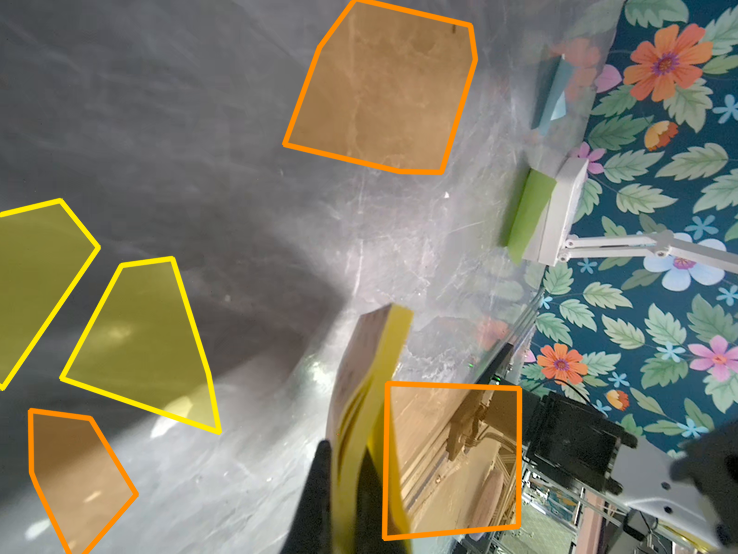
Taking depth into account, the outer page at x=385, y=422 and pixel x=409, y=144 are 11.4 centimeters apart.
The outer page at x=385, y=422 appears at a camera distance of 8.3 centimeters.
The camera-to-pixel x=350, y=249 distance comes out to 13.3 centimeters.
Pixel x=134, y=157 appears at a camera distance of 6.5 centimeters.
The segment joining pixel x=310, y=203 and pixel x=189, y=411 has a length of 7.5 centimeters.
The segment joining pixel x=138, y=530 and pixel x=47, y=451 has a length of 4.2 centimeters.
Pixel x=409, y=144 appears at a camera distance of 14.6 centimeters.
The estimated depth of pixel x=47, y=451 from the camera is 6.6 centimeters.
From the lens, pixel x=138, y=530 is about 9.0 centimeters away.
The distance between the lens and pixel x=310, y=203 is 10.9 centimeters.
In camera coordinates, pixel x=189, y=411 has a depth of 9.3 centimeters.
